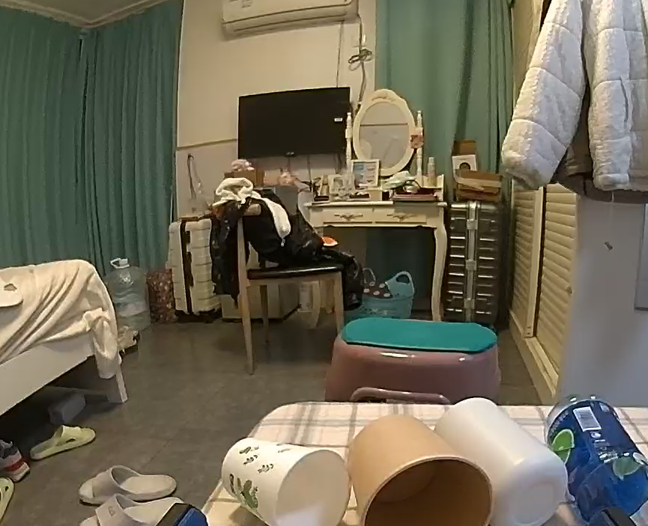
(1) How far does the spot at pixel (499, 53) lie from the point of view of this shot?
[1] 4.66m
[2] 8.68m
[3] 2.51m
Solution: 3
(2) Is it the spot at pixel (203, 174) or the spot at pixel (82, 270) that's closer to the camera?
[1] the spot at pixel (203, 174)
[2] the spot at pixel (82, 270)
Solution: 2
(3) Which one is farther, camera-wise: the spot at pixel (117, 453) or the spot at pixel (526, 218)?
[1] the spot at pixel (526, 218)
[2] the spot at pixel (117, 453)
Solution: 1
(4) 3.9m: is the spot at pixel (103, 359) farther than that from the camera?
[1] Yes
[2] No
Solution: 2
